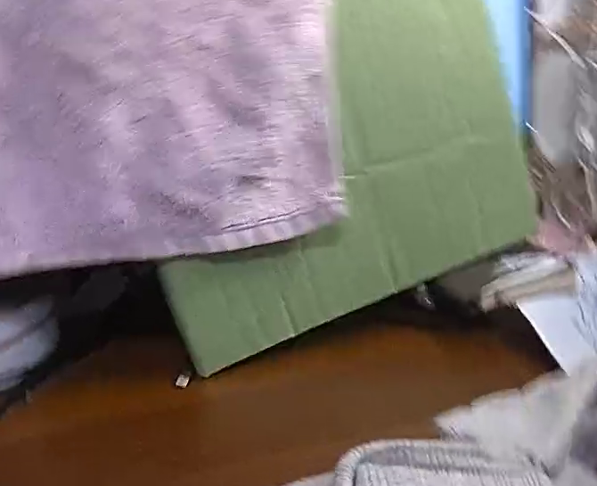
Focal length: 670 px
Of the two, point (278, 459) and point (86, 310), the one nearest the camera is point (278, 459).
Looking at point (496, 227) and point (300, 157), the one further back is point (496, 227).
Looking through the camera, point (145, 176) is about 401 millimeters away.
Looking through the camera, point (590, 319) is about 460 millimeters away.
The distance from the camera to point (171, 151) is 402 millimeters.
The direct distance between point (590, 319) and point (496, 227) works out to 103 millimeters.
